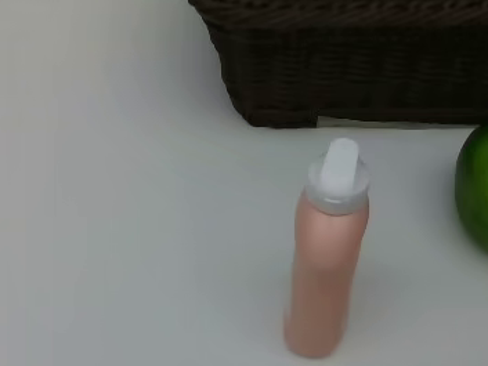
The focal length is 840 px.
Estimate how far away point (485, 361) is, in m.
0.44
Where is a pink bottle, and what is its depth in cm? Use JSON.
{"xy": [322, 249], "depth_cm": 36.4}
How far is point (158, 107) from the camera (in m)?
0.54
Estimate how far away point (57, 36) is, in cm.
57.1
